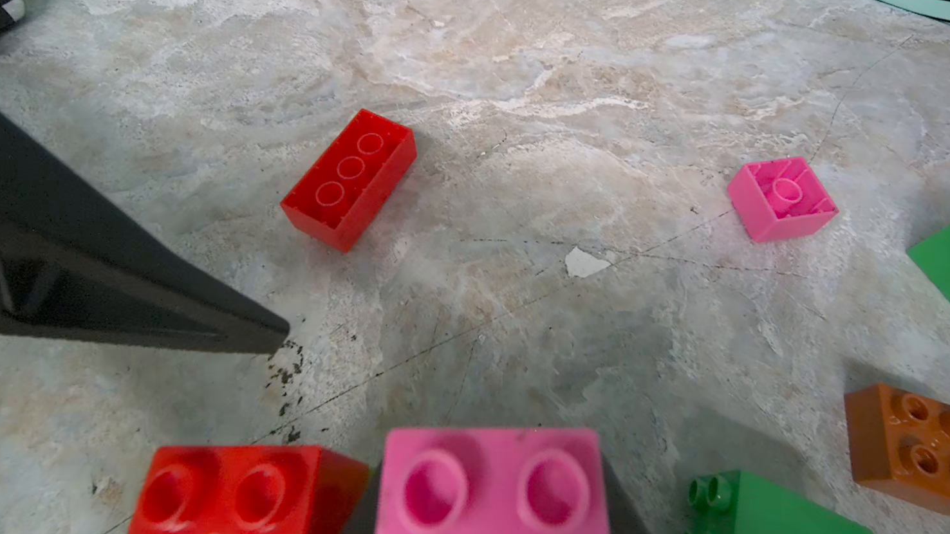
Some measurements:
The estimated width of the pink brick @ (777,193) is 3.9 cm.
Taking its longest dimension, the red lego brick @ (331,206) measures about 6.6 cm.
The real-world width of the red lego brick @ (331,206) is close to 3.6 cm.
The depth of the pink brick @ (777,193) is 20.5 cm.
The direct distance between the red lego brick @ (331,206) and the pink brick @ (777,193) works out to 20.7 cm.
